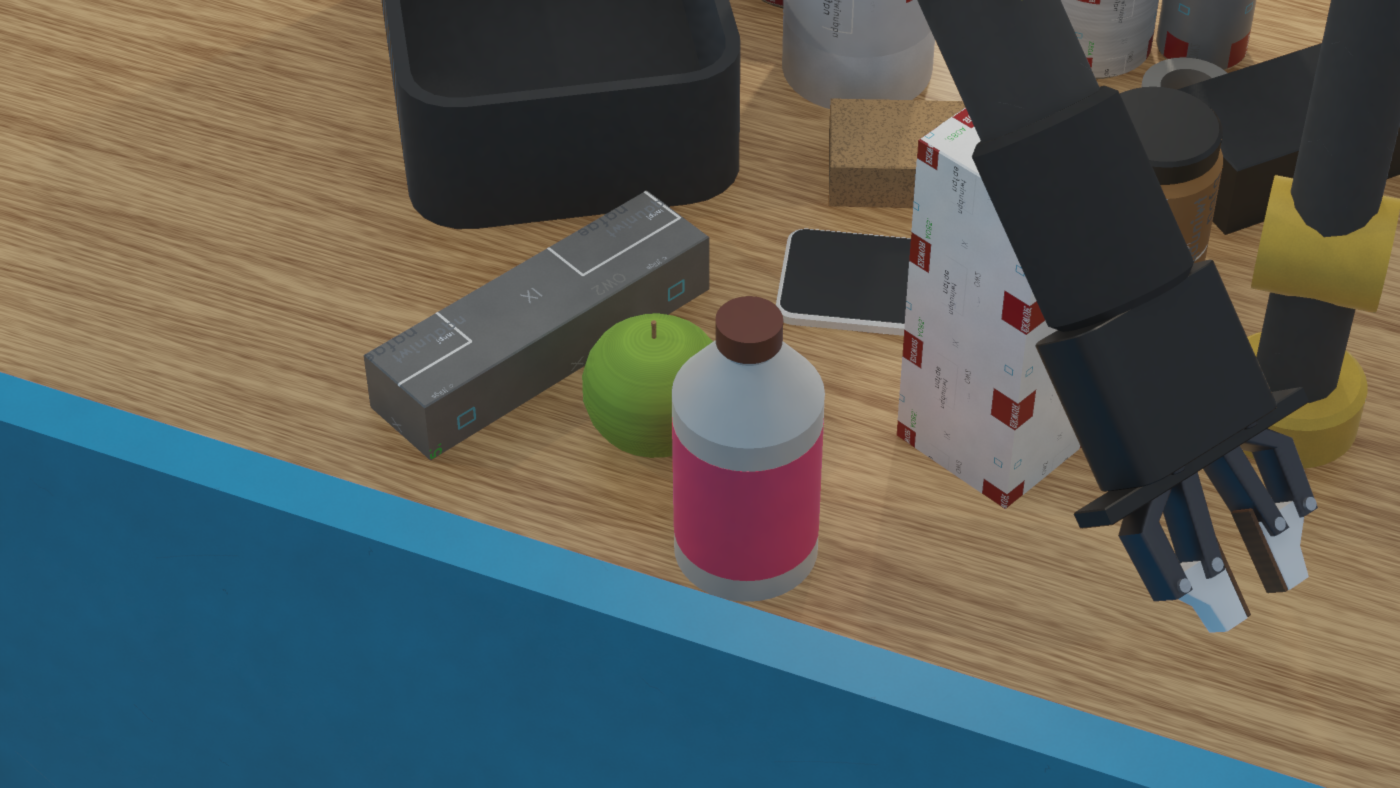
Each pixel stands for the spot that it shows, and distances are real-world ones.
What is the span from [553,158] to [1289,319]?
15.75 inches

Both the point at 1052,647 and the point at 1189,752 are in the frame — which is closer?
the point at 1189,752

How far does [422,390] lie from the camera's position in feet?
4.17

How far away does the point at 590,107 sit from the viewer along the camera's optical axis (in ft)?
4.49

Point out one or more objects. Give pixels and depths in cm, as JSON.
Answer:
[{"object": "box", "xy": [534, 323], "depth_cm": 130.5}]

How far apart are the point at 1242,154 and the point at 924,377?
25.0cm

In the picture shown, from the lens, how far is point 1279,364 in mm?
1258

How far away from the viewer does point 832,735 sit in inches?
32.43

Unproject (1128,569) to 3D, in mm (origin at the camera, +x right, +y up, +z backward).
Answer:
(205, -84, -1241)

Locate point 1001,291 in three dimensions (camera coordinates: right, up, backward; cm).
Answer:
(13.7, 4.7, -117.9)

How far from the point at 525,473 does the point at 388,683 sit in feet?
1.27

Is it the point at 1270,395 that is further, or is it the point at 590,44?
the point at 590,44

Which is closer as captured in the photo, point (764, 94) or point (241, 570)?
point (241, 570)

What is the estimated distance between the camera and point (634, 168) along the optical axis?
4.600 feet

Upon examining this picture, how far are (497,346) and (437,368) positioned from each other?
0.107 feet

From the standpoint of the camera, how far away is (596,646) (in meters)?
0.84

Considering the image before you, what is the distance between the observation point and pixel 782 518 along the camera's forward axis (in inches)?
46.89

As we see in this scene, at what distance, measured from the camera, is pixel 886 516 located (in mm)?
1265
